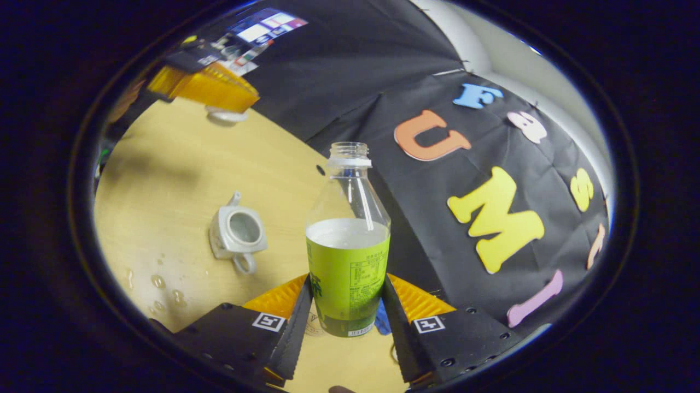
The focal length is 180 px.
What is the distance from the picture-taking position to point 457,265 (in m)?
0.485

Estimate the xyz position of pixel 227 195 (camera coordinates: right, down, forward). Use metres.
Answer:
(-0.245, -0.014, 0.284)

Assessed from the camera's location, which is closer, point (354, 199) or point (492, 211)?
point (354, 199)

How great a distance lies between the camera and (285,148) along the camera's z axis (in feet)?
2.179

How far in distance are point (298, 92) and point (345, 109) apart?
1.197 feet

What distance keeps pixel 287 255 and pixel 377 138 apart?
78.6 cm

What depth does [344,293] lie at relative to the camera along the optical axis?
102 millimetres

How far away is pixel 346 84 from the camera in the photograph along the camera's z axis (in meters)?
0.772

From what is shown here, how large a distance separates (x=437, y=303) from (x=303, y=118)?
42.02 inches

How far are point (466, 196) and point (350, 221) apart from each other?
2.105ft

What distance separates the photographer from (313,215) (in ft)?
0.368

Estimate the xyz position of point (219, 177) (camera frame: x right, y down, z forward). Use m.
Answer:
(-0.278, -0.057, 0.287)

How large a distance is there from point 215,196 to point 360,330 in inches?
12.80

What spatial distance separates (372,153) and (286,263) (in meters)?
0.712

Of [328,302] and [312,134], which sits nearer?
[328,302]

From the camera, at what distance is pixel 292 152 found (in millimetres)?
696

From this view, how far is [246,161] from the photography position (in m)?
0.399

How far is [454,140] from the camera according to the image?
0.679 m

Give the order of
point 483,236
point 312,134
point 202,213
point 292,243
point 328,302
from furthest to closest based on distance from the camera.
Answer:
point 312,134 > point 483,236 > point 292,243 > point 202,213 > point 328,302

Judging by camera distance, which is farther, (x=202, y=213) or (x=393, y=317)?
(x=202, y=213)

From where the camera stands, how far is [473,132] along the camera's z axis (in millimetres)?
649

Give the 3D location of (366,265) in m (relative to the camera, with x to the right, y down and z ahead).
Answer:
(0.009, 0.045, 0.101)

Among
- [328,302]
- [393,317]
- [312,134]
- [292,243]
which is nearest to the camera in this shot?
[393,317]
